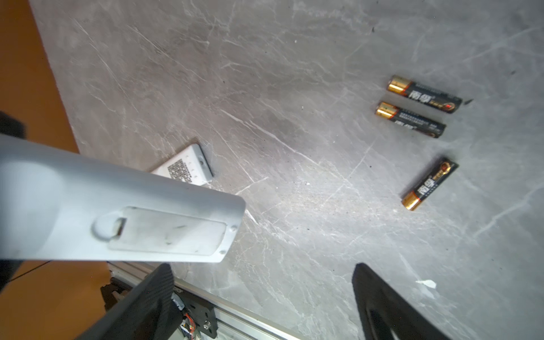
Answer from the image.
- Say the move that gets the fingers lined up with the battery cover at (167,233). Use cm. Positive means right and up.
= (-6, 1)
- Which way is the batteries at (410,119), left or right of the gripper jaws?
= right
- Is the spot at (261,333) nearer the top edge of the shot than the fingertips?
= no
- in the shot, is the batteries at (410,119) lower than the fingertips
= no
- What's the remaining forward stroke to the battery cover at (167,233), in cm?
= 2
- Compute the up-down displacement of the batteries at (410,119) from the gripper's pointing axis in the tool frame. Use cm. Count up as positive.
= 5
